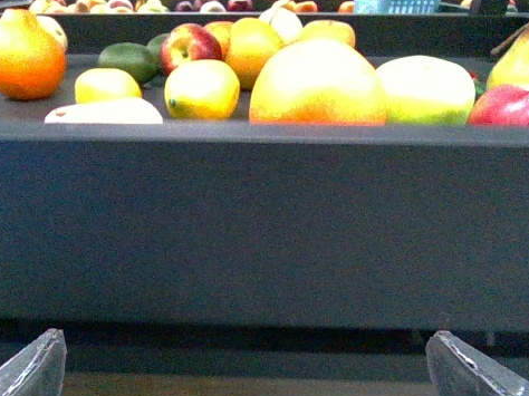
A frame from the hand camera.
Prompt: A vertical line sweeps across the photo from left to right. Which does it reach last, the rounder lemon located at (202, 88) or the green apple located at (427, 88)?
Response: The green apple

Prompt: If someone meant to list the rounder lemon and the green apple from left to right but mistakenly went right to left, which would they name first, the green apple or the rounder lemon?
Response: The green apple

